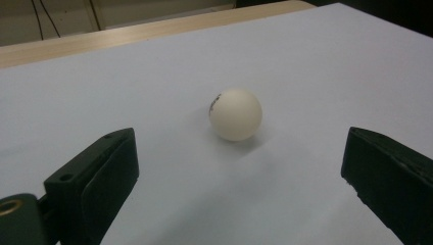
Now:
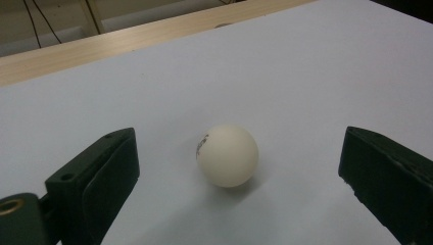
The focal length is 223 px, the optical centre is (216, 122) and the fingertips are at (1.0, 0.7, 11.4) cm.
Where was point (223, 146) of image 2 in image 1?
[234, 104]
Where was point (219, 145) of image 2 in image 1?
[230, 103]
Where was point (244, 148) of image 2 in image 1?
[251, 108]
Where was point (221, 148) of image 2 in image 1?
[232, 105]
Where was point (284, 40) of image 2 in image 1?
[282, 39]
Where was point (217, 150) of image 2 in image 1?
[229, 106]
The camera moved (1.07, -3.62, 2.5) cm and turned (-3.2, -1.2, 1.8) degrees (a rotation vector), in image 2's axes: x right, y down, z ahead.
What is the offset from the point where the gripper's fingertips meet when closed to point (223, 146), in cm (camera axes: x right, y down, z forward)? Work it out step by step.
In image 1: (234, 104)
Lens distortion: small
Corrected for the turn = (234, 104) rotated by (3.2, 1.2, -1.8) degrees = (238, 91)
Parallax in y = 91 - 146 = -55 px
Pixels from centre = 91 - 122 = -31 px
Depth = (focal length · move down - pixels from centre · move ahead) / parallax = (223 · (-3.62) - (-31) · 2.5) / (-55) = (-807.26 - (-77.5)) / (-55) = -729.76 / (-55) = 13.3 cm
Right of the camera = (x - centre x) · depth / focal length = (223 - 216) · 13.3 / 223 = 0.4 cm
Down from the camera = (y - centre y) · depth / focal length = (146 - 122) · 13.3 / 223 = 1.4 cm
From the fingertips = (right, down, depth) - fingertips = (0.4, 1.4, 13.3) - (1.0, 0.7, 11.4) = (-0.6, 0.7, 1.9) cm
Between the fingers? no
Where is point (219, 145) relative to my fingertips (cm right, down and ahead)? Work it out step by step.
In image 1: (230, 103)
Lens distortion: small
Corrected for the turn = (230, 103) rotated by (3.2, 1.2, -1.8) degrees = (234, 90)
Parallax in y = 90 - 145 = -55 px
Pixels from centre = 90 - 122 = -32 px
Depth = (focal length · move down - pixels from centre · move ahead) / parallax = (223 · (-3.62) - (-32) · 2.5) / (-55) = (-807.26 - (-80)) / (-55) = -727.26 / (-55) = 13.2 cm
Right of the camera = (x - centre x) · depth / focal length = (219 - 216) · 13.2 / 223 = 0.2 cm
Down from the camera = (y - centre y) · depth / focal length = (145 - 122) · 13.2 / 223 = 1.4 cm
From the fingertips = (right, down, depth) - fingertips = (0.2, 1.4, 13.2) - (1.0, 0.7, 11.4) = (-0.8, 0.7, 1.8) cm
Between the fingers? no
